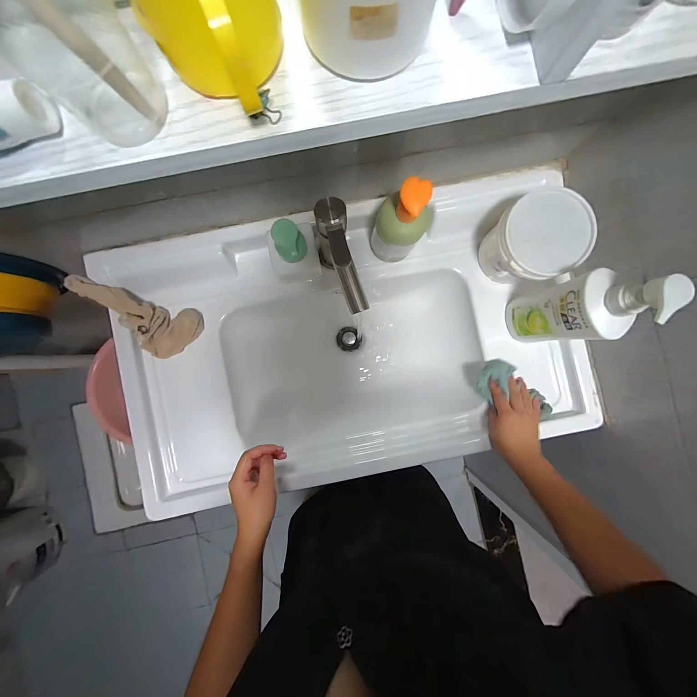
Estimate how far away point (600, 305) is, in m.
0.39
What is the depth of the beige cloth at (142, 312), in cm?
50.1
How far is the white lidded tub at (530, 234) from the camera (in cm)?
48.0
